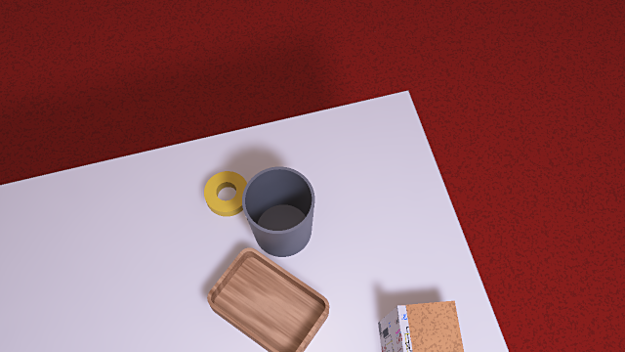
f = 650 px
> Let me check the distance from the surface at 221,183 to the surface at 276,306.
~21.3 centimetres
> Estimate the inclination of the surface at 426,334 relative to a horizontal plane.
~0 degrees
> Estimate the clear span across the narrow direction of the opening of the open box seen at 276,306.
~9.4 centimetres
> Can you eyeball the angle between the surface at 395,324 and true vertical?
~12 degrees
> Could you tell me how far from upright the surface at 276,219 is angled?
~90 degrees
